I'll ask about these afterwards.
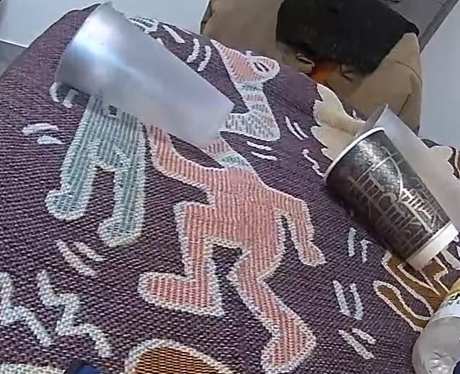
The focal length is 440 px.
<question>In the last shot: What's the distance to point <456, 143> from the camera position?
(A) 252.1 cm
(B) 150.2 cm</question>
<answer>(B) 150.2 cm</answer>
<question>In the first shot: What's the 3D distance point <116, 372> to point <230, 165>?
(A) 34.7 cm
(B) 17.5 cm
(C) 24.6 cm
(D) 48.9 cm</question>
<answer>(C) 24.6 cm</answer>
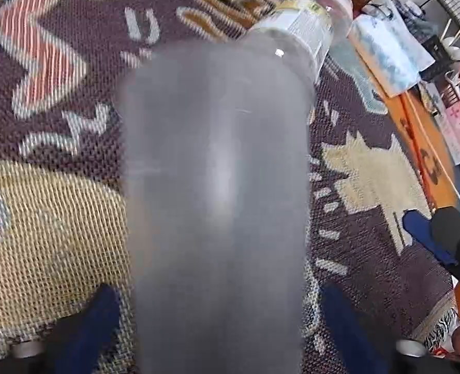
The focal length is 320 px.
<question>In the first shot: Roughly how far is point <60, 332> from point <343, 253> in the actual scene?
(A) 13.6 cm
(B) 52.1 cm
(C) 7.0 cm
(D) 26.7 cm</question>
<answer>(D) 26.7 cm</answer>
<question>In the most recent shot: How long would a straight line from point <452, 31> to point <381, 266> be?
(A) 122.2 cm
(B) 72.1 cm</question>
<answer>(B) 72.1 cm</answer>
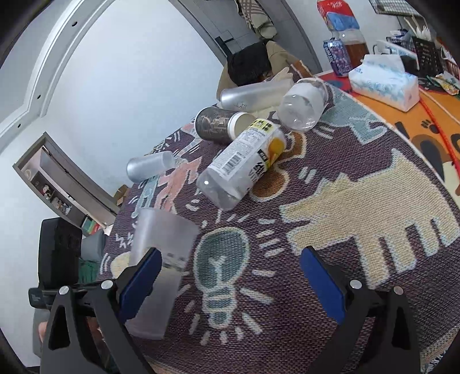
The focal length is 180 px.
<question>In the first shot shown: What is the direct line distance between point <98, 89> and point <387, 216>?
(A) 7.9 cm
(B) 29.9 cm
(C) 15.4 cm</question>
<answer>(B) 29.9 cm</answer>
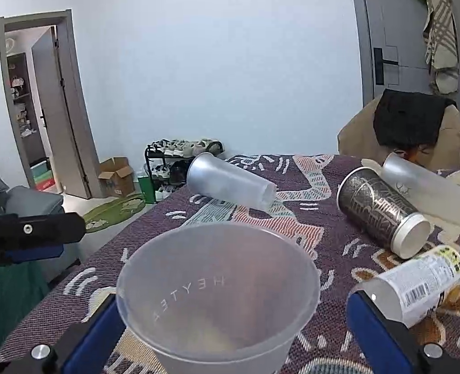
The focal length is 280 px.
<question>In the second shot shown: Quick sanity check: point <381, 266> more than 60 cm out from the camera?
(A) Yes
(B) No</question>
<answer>(B) No</answer>
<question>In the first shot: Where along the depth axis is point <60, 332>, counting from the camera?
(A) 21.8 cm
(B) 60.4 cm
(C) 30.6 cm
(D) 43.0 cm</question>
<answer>(A) 21.8 cm</answer>
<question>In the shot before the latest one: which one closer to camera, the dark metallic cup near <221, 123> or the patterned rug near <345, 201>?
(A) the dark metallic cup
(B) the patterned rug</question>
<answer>(B) the patterned rug</answer>
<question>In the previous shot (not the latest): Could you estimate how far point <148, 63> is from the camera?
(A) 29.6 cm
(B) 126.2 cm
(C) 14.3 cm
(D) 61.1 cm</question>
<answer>(B) 126.2 cm</answer>
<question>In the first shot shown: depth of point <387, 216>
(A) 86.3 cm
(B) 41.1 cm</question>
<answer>(B) 41.1 cm</answer>
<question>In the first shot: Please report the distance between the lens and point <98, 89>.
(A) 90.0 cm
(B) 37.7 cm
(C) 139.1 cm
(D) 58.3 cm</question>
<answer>(B) 37.7 cm</answer>
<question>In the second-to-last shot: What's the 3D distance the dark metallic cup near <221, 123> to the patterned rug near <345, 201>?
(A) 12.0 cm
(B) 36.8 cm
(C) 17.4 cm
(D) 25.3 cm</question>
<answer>(D) 25.3 cm</answer>
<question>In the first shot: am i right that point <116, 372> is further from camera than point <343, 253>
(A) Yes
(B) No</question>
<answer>(B) No</answer>
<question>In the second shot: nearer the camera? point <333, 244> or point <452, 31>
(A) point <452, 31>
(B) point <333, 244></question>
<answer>(B) point <333, 244></answer>
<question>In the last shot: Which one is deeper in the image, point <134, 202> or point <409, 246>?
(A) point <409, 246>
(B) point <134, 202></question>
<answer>(B) point <134, 202></answer>
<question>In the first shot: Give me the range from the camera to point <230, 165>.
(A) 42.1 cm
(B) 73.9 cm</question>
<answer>(A) 42.1 cm</answer>
